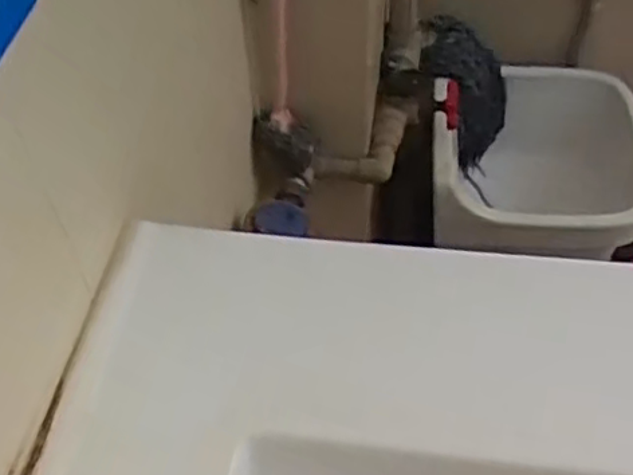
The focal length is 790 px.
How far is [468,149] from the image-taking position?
1.356 meters

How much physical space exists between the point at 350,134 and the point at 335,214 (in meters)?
0.107

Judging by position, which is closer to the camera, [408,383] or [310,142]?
[408,383]

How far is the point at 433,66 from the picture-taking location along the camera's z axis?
3.927ft

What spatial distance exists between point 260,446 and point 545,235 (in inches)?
29.54

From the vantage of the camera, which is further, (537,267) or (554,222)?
(554,222)

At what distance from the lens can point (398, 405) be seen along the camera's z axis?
641 millimetres

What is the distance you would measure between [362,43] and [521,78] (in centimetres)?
47.2

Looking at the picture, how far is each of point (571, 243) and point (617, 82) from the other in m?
0.353

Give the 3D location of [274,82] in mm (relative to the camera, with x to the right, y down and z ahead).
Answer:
(-48, -180, 932)

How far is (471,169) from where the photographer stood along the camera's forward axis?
1392mm

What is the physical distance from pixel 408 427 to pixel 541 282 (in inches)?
6.78

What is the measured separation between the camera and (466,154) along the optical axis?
1.366m

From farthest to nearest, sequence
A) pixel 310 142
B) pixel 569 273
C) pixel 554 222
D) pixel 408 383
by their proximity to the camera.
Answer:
pixel 554 222
pixel 310 142
pixel 408 383
pixel 569 273

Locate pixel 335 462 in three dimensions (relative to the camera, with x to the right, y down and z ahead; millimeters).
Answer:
(12, 135, 469)

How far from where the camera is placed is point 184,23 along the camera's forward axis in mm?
922

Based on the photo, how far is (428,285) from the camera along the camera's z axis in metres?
0.581

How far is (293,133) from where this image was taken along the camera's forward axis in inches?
38.90

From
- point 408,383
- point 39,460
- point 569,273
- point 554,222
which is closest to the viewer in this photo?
point 39,460

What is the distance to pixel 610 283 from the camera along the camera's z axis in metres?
0.559

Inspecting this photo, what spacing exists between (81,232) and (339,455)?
0.710ft

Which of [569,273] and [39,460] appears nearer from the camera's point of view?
[39,460]

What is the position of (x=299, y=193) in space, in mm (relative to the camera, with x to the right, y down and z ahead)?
(-20, -54, 1008)
